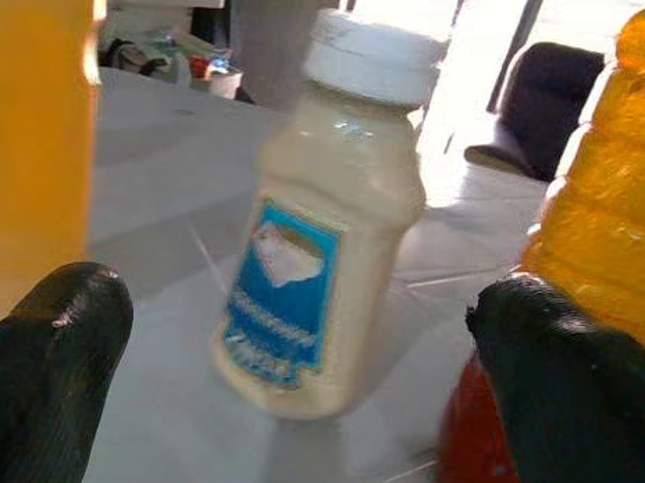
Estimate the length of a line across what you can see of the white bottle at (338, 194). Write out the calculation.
Real span ≈ 12.5 cm
Edge pixels: (275, 413), (387, 26)
Apparent span = √((387 - 275)² + (413 - 26)²) = 403 px
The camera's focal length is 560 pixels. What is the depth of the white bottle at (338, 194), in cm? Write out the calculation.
Depth = focal length × real span / apparent span = 560 × 12.5 / 403 = 17.4 cm
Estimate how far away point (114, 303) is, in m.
0.094
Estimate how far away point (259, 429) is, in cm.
19.4
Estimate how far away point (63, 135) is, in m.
0.181
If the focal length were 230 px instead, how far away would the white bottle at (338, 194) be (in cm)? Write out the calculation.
Depth = focal length × real span / apparent span = 230 × 12.5 / 403 = 7.1 cm
